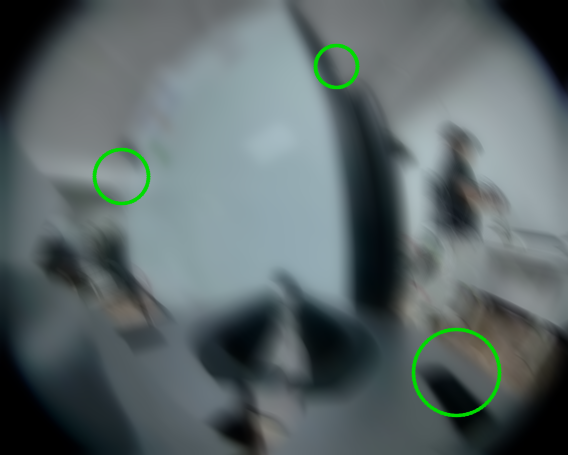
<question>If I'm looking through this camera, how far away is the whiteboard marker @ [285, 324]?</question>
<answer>102 millimeters</answer>
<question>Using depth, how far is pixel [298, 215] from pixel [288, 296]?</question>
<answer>66 millimeters</answer>
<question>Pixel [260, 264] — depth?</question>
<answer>127 millimeters</answer>
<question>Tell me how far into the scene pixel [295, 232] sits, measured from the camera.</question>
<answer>111 millimeters</answer>
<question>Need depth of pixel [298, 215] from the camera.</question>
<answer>110 millimeters</answer>
